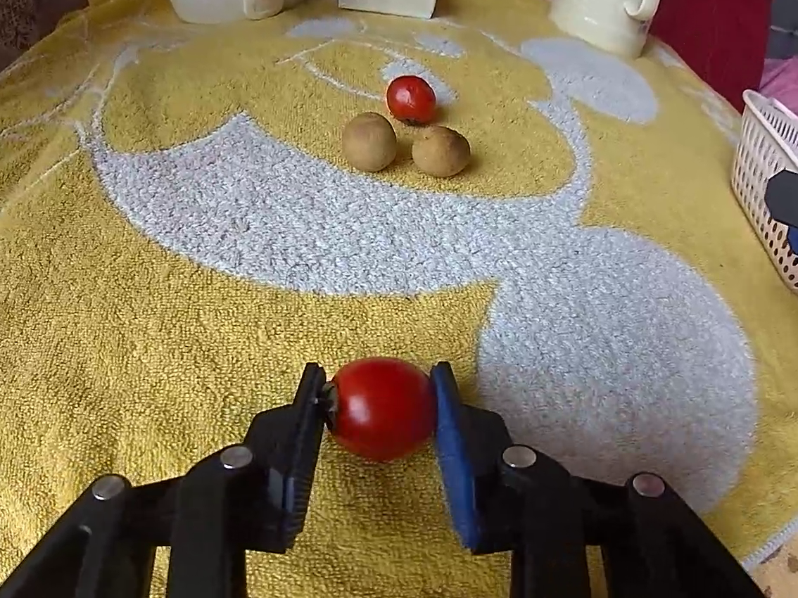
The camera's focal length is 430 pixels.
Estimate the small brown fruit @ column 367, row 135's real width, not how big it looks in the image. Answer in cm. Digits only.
2.6

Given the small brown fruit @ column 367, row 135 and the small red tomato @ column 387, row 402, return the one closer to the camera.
small red tomato

